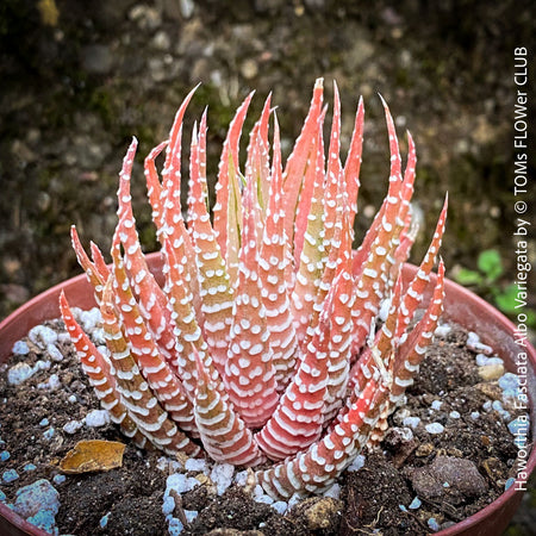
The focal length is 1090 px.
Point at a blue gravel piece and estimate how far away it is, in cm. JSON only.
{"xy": [37, 499], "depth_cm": 19.3}
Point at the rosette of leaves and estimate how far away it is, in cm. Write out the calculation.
Pixel: (261, 305)
Endpoints: (204, 455), (336, 87)
Apparent size = √((336 − 204)² + (455 − 87)²) = 391 px
Actual size ≈ 6.9 cm
Distance = focal length × actual size ÷ apparent size = 1090 × 6.9 ÷ 391 = 19.2 cm
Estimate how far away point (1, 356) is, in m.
0.226
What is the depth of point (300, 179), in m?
0.212
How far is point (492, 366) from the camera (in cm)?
22.9
